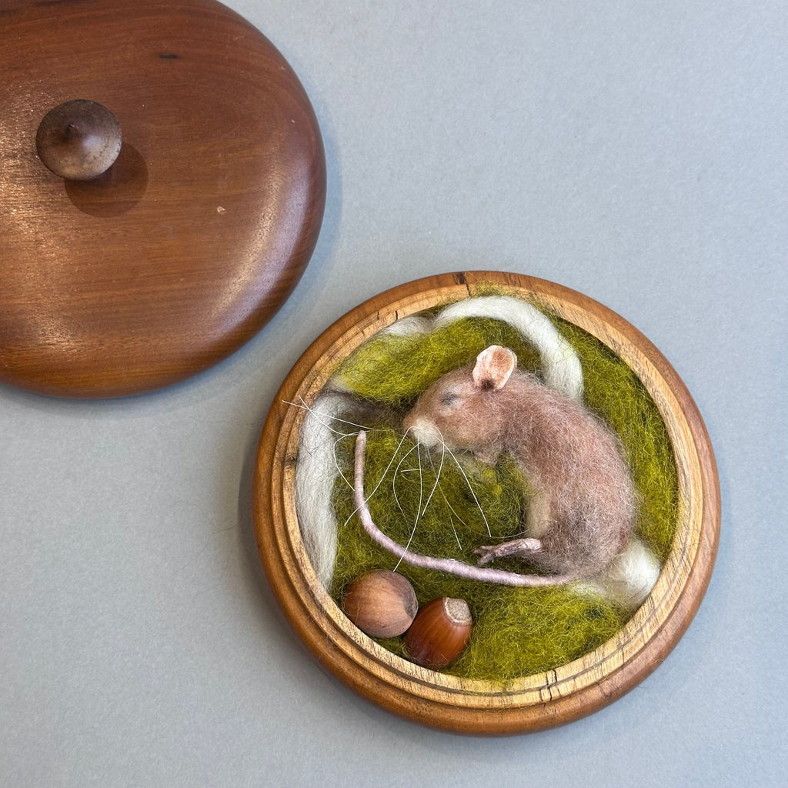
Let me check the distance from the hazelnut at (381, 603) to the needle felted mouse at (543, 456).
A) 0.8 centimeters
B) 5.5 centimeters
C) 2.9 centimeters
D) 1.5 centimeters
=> B) 5.5 centimeters
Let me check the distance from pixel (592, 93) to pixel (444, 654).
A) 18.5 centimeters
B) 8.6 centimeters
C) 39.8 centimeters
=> A) 18.5 centimeters
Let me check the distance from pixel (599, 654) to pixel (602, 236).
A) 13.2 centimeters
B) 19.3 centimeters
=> A) 13.2 centimeters
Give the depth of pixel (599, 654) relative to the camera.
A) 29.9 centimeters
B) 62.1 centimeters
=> A) 29.9 centimeters
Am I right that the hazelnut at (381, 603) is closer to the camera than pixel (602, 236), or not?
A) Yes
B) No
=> A) Yes
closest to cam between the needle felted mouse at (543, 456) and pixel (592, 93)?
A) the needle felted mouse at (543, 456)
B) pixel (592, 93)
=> A) the needle felted mouse at (543, 456)
